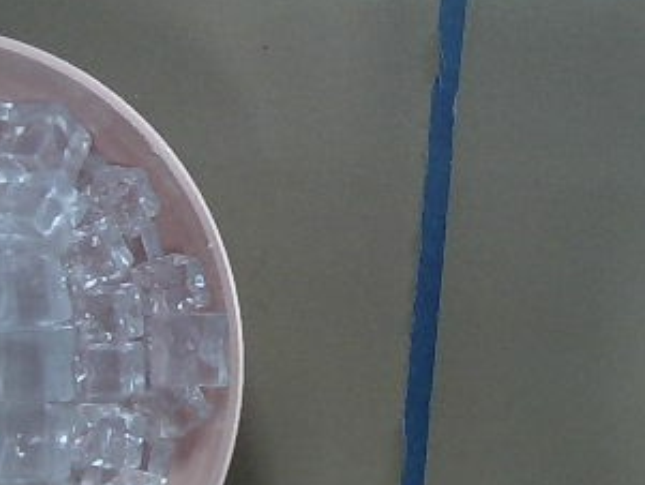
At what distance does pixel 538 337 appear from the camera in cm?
37.4

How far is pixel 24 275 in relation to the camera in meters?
0.330

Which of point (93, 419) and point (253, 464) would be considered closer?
point (93, 419)

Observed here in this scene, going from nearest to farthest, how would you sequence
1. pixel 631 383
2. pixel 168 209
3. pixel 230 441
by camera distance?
pixel 230 441 < pixel 168 209 < pixel 631 383

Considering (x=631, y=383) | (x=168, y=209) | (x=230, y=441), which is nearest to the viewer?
(x=230, y=441)

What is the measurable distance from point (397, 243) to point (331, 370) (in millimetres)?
55

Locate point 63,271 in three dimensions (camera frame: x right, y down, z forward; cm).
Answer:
(-8.5, 1.0, 33.2)

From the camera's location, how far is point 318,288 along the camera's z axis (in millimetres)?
383

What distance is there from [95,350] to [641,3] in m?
0.242

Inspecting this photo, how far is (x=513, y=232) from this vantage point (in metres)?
0.378

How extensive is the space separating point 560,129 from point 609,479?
0.135m

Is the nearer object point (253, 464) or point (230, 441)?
point (230, 441)

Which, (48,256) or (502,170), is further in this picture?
(502,170)

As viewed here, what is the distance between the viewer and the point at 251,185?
0.389 m

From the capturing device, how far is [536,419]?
0.372m

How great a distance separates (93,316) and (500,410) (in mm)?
154

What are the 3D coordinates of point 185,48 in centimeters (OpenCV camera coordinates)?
(-5.4, -7.6, 39.5)

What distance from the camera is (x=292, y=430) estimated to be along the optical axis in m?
0.380

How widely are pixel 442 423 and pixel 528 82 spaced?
0.445ft

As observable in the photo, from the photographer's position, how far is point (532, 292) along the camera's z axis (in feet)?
1.233

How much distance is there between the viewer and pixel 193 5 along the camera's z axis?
39.6 centimetres

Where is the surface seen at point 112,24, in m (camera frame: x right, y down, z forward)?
(-0.083, -0.086, 0.399)

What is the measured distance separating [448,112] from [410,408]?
0.378 ft
